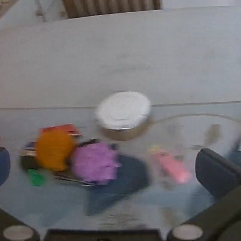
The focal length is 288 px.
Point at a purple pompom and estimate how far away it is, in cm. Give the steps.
Pixel: (94, 162)
Opposite edges: (71, 155), (117, 169)
Span in the image = sqrt((117 - 71)^2 + (169 - 155)^2) = 48 px
Actual span: about 5.6 cm
Depth = focal length * actual span / span in the image = 288 * 5.6 / 48 = 33.6 cm
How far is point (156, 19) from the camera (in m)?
0.607
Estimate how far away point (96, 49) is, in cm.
57.3
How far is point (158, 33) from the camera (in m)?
0.563
